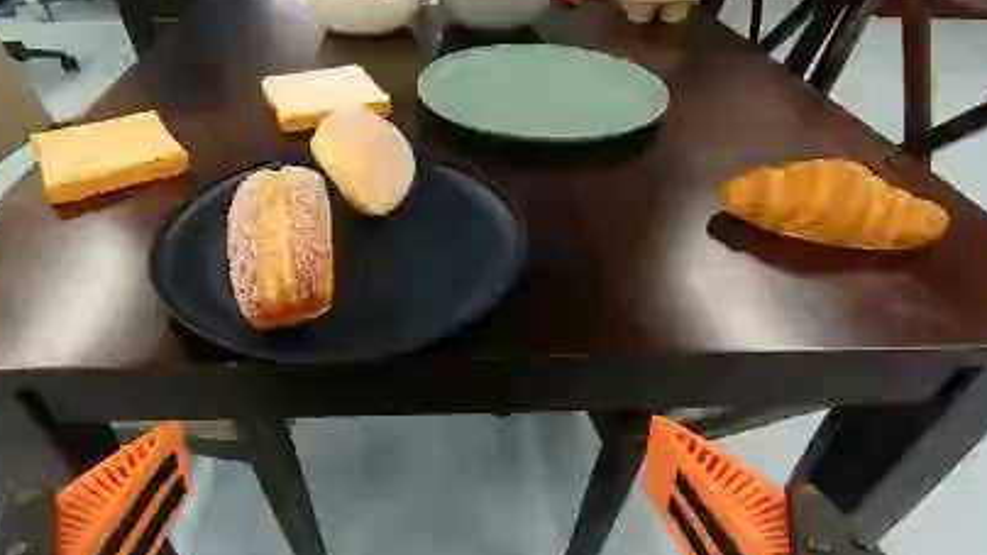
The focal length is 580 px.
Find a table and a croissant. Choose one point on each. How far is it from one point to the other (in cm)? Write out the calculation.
Table: pixel (663, 294), depth ≈ 34.9 cm
Croissant: pixel (834, 206), depth ≈ 37.3 cm
Difference in the image plane ≈ 13.5 cm
Depth difference = 37.3 - 34.9 = 2.4 cm
Distance = sqrt(difference in the image plane^2 + depth difference^2) = sqrt(13.5^2 + 2.4^2) = 13.7 cm
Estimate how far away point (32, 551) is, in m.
0.115
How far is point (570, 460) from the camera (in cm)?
106.4
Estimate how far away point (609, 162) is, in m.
0.489
